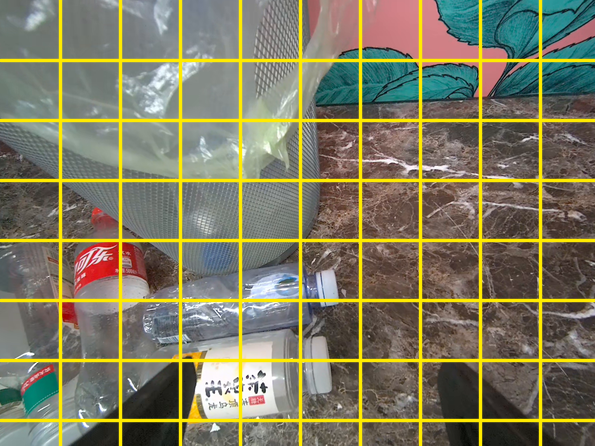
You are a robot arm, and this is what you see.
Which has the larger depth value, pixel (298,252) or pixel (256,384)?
pixel (298,252)
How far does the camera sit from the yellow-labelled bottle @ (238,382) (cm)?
roughly 18.7 centimeters
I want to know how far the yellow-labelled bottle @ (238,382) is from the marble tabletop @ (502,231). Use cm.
roughly 30.5 centimeters
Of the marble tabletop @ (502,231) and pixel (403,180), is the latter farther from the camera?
yes
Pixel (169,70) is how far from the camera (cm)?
roughly 10.5 centimeters
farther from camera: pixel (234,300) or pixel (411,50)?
pixel (411,50)
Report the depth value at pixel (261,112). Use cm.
roughly 14.9 centimeters
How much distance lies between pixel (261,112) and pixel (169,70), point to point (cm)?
roughly 5.4 centimeters
